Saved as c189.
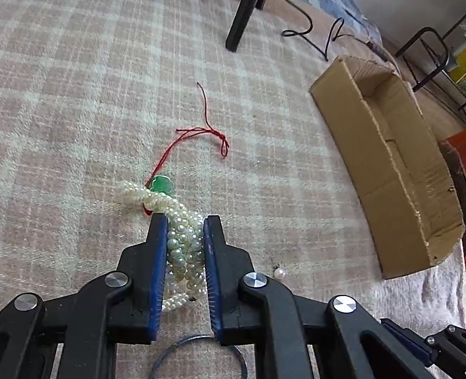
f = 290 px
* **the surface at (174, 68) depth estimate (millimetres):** 255
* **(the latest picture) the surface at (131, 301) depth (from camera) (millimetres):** 74
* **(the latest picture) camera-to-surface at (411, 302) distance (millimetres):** 307
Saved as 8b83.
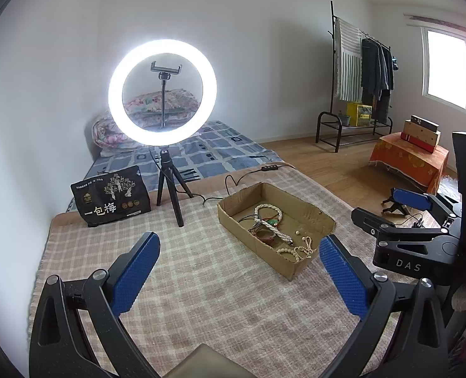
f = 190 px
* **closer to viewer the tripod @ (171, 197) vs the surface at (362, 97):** tripod @ (171, 197)
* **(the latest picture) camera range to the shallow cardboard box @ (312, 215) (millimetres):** 457
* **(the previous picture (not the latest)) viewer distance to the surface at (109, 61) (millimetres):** 221
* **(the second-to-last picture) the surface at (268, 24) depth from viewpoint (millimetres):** 369
